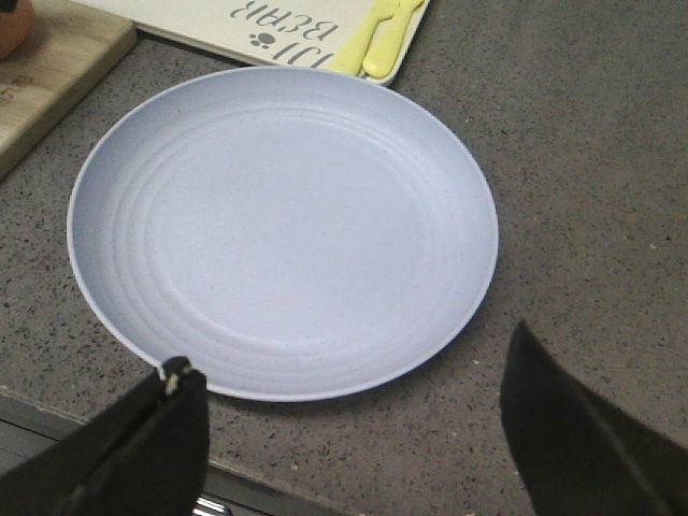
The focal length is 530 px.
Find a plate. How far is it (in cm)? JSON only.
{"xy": [281, 226], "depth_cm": 31.3}
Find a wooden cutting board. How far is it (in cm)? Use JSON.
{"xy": [75, 43], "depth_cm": 37.1}
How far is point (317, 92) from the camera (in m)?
0.356
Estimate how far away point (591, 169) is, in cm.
36.8
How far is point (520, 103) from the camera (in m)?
0.403
